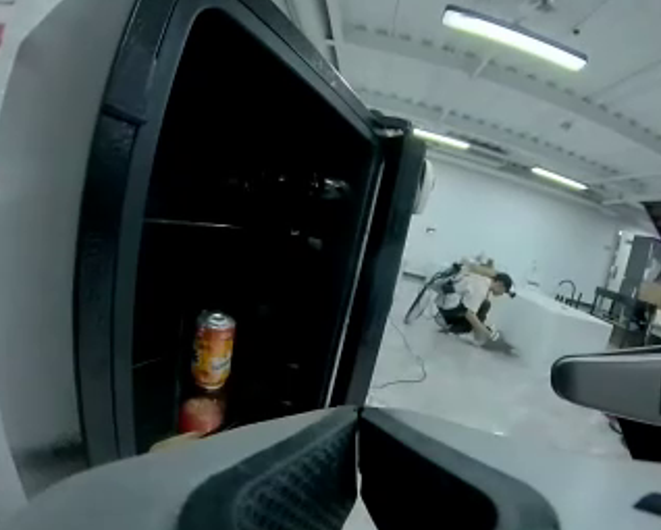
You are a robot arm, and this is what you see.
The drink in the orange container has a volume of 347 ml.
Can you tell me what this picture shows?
A gripper is in front of an open black fridge with a drink inside, while a person crouches on the floor of a bright white room in the background.
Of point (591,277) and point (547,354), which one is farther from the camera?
point (591,277)
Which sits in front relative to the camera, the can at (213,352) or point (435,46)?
can at (213,352)
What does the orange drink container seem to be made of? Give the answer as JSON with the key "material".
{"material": "metal"}
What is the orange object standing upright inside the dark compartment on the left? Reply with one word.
Can
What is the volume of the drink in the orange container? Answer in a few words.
347 ml
